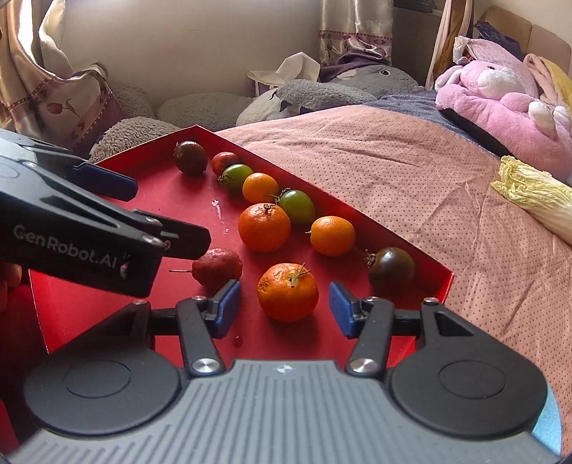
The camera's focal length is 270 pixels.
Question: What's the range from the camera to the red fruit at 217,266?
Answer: Roughly 17.0cm from the viewpoint.

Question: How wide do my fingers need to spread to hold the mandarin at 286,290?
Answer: 3.7cm

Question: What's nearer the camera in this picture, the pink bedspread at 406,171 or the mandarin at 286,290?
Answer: The mandarin, it seems.

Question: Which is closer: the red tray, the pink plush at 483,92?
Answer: The red tray, it seems.

